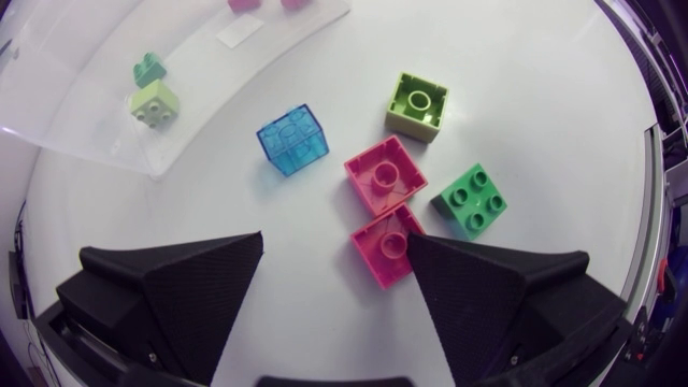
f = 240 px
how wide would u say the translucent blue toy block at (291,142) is Approx. 3.1 centimeters.
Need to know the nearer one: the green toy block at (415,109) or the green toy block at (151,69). The green toy block at (415,109).
